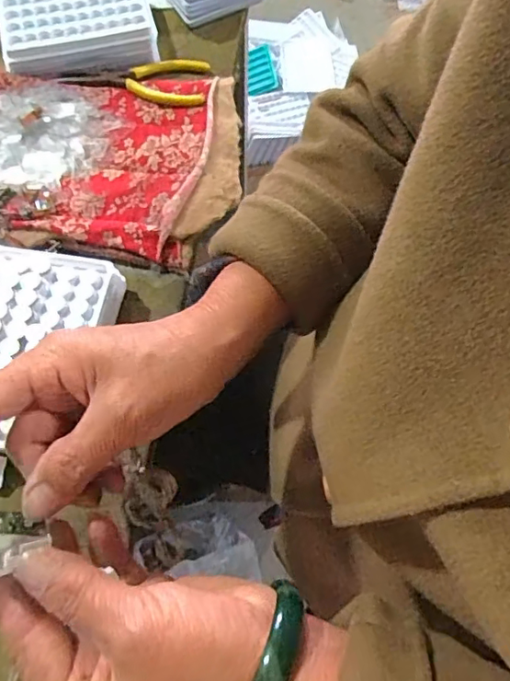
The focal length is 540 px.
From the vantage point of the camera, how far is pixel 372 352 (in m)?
0.219

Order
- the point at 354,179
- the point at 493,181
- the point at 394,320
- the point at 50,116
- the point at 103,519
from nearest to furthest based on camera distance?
1. the point at 493,181
2. the point at 394,320
3. the point at 103,519
4. the point at 354,179
5. the point at 50,116

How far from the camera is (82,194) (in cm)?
40.7

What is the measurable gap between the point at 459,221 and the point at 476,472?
93 millimetres

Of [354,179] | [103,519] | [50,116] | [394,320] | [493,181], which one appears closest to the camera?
[493,181]

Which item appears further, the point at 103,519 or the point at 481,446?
the point at 103,519

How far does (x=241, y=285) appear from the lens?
0.283 metres

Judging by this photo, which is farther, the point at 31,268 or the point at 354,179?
the point at 31,268

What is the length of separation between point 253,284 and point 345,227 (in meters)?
0.063

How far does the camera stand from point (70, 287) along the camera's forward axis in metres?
0.365

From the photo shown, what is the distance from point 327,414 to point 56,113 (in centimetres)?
34.2

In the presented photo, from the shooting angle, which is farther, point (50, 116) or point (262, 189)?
point (50, 116)

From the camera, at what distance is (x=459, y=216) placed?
0.635ft

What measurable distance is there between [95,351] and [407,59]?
8.82 inches

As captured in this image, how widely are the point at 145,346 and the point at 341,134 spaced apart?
0.168 m

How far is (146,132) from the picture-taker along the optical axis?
0.433m

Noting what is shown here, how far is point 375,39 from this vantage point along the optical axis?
1564 millimetres

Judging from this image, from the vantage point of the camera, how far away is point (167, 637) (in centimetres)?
22.1

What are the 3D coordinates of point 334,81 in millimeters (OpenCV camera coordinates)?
(149, -487, 970)

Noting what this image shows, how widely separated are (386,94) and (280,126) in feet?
2.098

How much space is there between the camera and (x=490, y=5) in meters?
0.172

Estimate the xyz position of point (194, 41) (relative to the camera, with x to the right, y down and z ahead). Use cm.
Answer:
(-5.7, -28.4, 49.3)

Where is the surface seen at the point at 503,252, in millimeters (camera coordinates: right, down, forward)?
(90, -32, 191)
